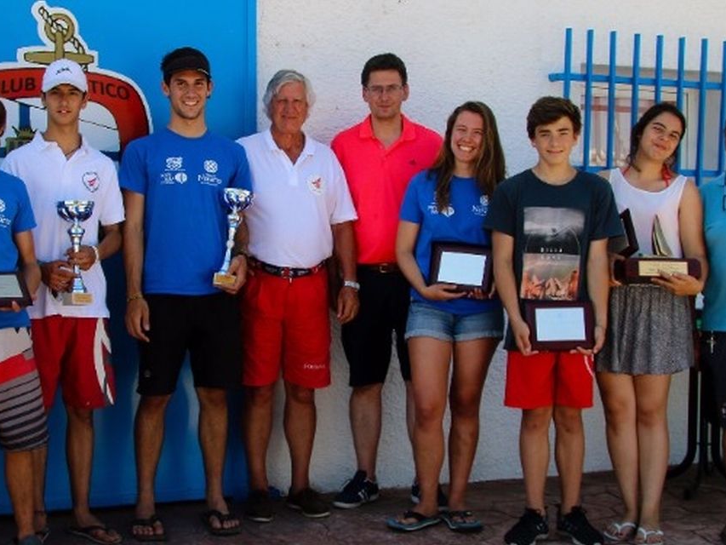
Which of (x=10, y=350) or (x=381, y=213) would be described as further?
(x=381, y=213)

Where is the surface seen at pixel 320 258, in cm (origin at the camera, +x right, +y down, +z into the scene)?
(-19, -6, 466)

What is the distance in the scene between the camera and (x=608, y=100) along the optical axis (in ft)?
18.7

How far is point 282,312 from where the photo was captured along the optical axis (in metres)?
4.59

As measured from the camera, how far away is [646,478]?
455 centimetres

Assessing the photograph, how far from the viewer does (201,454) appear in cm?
496

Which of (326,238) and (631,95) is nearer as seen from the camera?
(326,238)

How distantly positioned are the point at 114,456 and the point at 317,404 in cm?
103

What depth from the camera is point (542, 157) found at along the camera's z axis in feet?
14.2

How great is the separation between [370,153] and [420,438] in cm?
132

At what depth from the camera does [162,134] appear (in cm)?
438

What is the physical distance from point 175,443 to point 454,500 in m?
1.36

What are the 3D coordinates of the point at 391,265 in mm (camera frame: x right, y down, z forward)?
(127, -33, 4777)

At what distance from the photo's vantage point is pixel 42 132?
180 inches

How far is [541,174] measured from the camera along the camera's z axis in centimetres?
431

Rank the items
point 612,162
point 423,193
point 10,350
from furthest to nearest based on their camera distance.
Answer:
point 612,162, point 423,193, point 10,350

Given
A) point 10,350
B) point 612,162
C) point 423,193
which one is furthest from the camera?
point 612,162

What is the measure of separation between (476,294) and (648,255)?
0.71m

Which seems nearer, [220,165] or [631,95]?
[220,165]

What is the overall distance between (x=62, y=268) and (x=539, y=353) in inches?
75.5

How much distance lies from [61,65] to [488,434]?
292cm

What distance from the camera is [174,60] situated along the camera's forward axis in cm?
434

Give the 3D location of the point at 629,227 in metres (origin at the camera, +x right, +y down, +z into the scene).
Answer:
(1.08, -0.18, 4.33)
